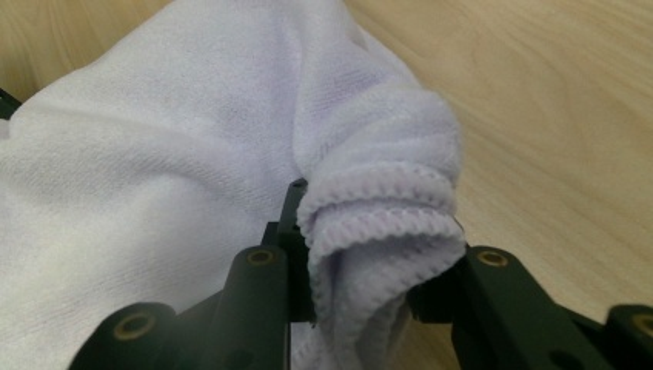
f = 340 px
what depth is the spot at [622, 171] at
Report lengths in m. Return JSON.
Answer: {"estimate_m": 0.105}
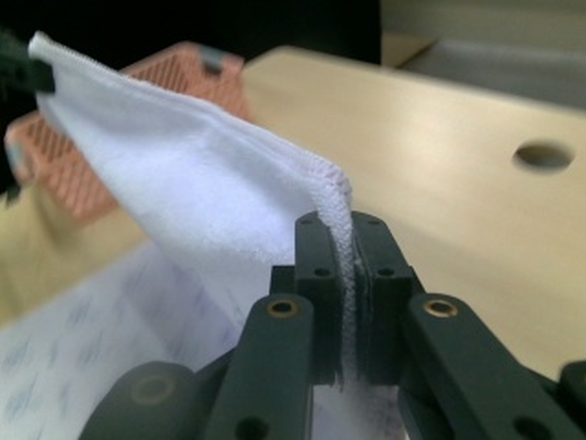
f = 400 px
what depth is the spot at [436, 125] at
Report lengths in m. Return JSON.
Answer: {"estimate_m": 0.460}
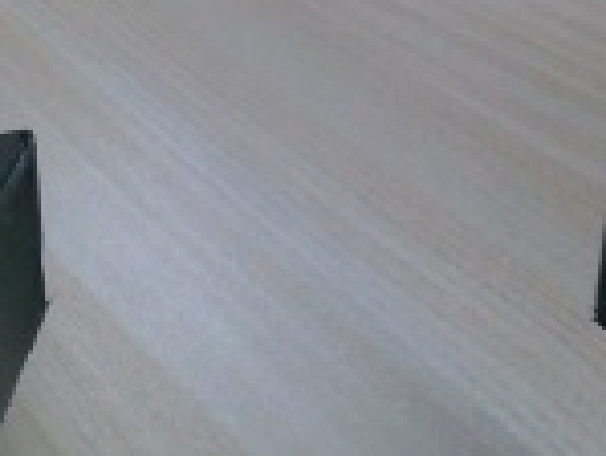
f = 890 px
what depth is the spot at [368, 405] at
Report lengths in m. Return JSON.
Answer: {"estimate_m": 0.152}
